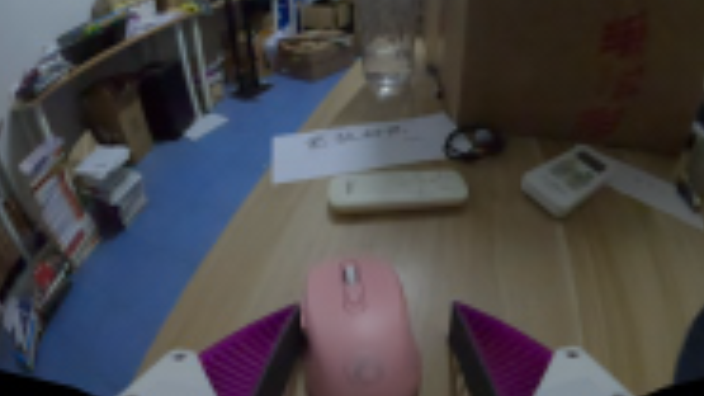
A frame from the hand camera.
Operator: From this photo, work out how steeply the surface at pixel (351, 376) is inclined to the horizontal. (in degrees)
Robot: 34 deg
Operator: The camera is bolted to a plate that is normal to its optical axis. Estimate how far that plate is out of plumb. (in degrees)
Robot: 41 deg
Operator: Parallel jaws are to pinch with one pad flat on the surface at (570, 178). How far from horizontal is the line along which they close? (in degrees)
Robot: 89 deg
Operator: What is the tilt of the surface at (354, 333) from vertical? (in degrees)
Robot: 85 deg
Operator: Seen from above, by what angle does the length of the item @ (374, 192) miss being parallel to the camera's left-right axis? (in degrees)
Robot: 0 deg
